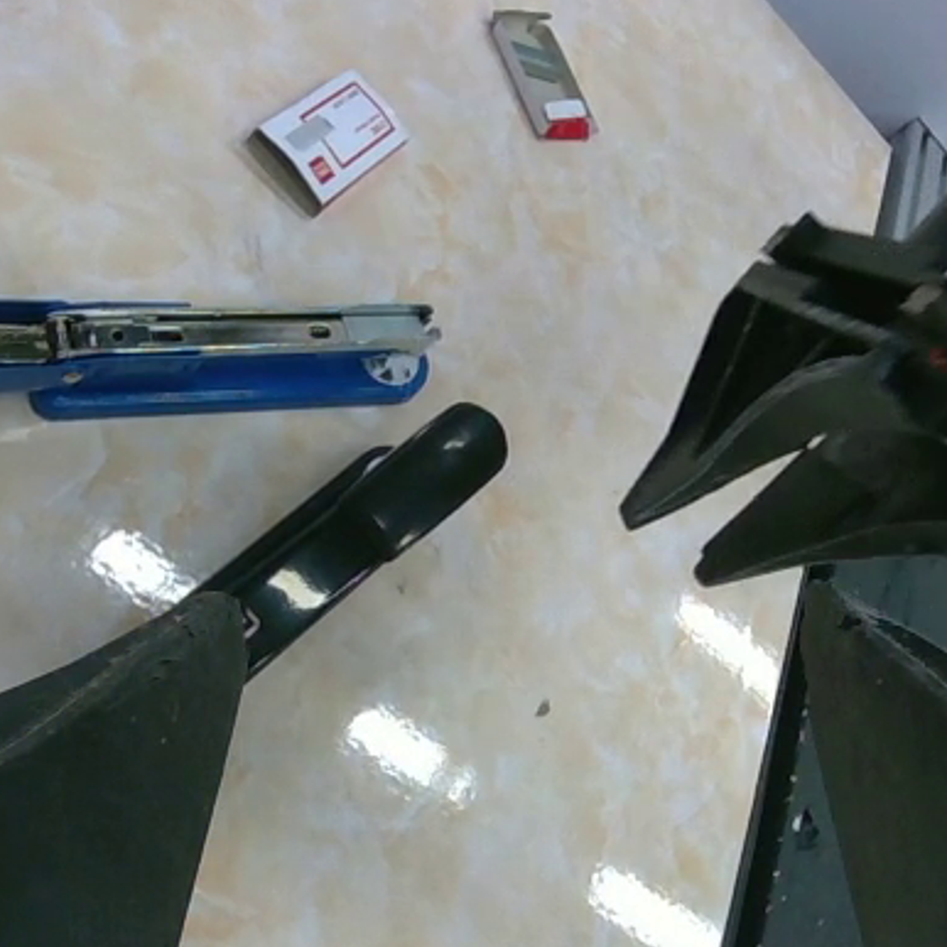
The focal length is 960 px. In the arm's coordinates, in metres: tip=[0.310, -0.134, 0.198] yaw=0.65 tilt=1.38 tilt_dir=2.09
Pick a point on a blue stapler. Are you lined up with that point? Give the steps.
Blue stapler: at (118, 356)
Spot straight below the gripper: (179, 785)
Offset right in the picture ~ -0.047 m
Offset up in the picture ~ 0.119 m
Picture right, in the arm's axes = (cos(yaw), sin(yaw)) = (cos(0.65), sin(0.65)) = (0.796, 0.605)
Picture up, in the arm's axes = (-sin(yaw), cos(yaw)) = (-0.605, 0.796)
Move = offset right * picture right + offset up * picture up = -0.047 * (0.796, 0.605) + 0.119 * (-0.605, 0.796) = (-0.109, 0.066) m
Target = tip + move = (0.310, -0.134) + (-0.109, 0.066) = (0.201, -0.068) m
Length of the move = sqrt((-0.109)**2 + 0.066**2) = 0.127 m
Lined up (within 0.02 m)? 0.127 >= 0.02, so no
